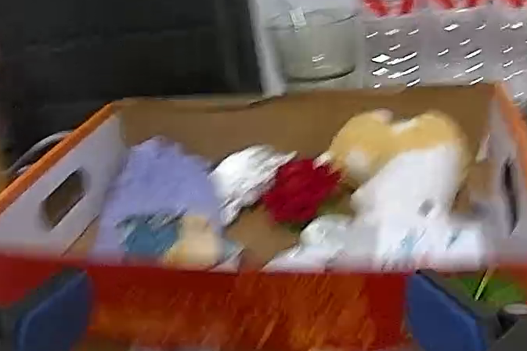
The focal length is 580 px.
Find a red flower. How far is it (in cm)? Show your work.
Position in the image: (304, 184)
Edge pixels: (274, 220), (319, 165)
Size in the image = √((319 − 274)² + (220 − 165)²) = 71 px
Physical size ≈ 4.9 cm
Distance from the camera = focal length × physical size ÷ size in the image = 580 × 4.9 ÷ 71 = 40.0 cm
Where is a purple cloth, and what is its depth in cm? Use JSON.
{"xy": [160, 177], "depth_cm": 44.7}
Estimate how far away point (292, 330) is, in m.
0.268
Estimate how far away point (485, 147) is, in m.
0.420
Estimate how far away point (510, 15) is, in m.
0.472
